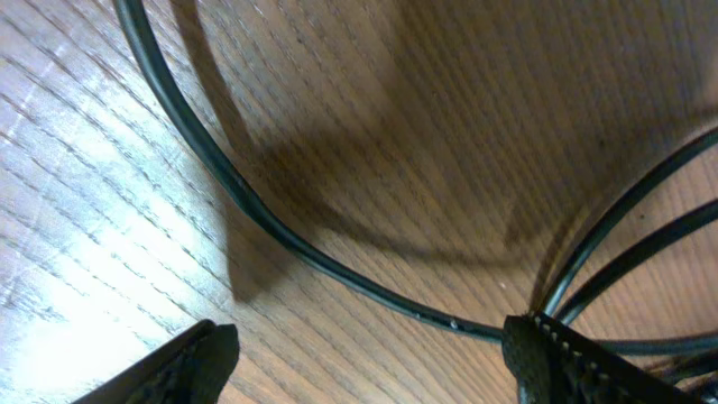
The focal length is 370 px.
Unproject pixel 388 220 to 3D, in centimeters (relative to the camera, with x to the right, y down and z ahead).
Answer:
(0.8, 0.5, 10.5)

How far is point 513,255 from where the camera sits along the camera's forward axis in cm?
11.9

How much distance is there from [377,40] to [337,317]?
81 mm

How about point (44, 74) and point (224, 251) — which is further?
point (224, 251)

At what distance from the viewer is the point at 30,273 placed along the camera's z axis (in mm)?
91

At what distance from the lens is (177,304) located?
4.05 inches

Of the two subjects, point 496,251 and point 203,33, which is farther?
point 496,251

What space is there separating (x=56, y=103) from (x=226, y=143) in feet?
0.12

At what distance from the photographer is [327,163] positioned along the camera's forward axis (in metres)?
0.09

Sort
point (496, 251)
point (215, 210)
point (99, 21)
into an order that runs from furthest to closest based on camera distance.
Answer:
point (496, 251) > point (215, 210) > point (99, 21)

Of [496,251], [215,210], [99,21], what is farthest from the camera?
[496,251]

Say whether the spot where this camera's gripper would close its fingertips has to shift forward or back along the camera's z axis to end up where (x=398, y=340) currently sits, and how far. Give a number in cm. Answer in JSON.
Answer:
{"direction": "forward", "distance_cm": 2.9}

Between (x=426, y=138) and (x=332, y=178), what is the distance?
1.07 inches

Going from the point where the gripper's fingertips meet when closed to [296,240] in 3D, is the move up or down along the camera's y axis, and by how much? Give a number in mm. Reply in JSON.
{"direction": "up", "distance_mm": 24}

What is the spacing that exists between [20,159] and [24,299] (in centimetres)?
3.9

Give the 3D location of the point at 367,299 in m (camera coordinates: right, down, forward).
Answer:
(0.002, 0.030, 0.115)

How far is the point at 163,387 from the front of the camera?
2.57 inches

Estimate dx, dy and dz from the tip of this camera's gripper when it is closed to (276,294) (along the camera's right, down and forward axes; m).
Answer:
(-0.024, -0.007, 0.013)

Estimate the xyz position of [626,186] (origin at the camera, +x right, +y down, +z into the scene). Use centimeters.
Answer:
(8.5, -0.6, 11.6)

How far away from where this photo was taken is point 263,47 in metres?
0.08

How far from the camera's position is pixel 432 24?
86mm

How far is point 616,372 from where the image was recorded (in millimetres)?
63

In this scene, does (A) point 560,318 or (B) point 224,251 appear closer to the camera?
(B) point 224,251

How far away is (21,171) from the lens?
0.08m

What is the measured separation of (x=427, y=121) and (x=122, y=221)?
3.21 inches

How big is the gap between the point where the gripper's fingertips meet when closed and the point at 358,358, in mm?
35

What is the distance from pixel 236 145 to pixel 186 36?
0.03 metres
